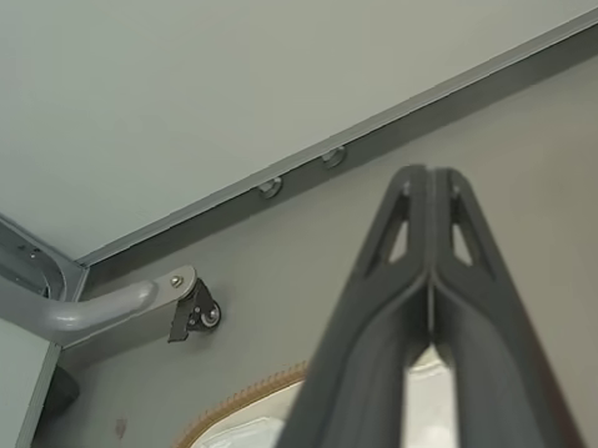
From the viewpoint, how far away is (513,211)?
627 millimetres

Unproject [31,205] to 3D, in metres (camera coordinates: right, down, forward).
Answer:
(-0.339, -0.028, 0.858)

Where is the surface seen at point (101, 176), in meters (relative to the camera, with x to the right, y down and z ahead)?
(-0.243, -0.062, 0.818)

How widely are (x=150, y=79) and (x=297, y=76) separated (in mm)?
162

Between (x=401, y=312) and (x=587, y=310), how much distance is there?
51.1 cm

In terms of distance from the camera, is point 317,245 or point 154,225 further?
point 154,225

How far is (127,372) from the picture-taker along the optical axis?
2.851ft

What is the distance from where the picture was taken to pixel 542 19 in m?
0.623

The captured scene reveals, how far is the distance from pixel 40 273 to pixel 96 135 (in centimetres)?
24.8

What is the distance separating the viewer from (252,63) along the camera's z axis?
0.681 meters

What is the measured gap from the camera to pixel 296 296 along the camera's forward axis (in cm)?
75.8

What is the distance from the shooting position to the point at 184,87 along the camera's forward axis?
711mm

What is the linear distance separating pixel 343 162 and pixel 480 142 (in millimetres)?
205

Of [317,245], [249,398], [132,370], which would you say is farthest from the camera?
[132,370]

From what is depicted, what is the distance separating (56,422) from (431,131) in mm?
621

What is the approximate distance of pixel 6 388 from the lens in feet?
2.548

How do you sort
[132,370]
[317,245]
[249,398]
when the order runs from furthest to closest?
[132,370], [317,245], [249,398]

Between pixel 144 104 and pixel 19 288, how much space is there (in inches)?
10.73

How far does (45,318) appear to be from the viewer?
32.21 inches

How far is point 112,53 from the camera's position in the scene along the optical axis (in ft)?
2.222

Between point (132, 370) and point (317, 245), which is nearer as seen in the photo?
point (317, 245)

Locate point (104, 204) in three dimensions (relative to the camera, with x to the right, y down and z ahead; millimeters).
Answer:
(-249, -29, 857)
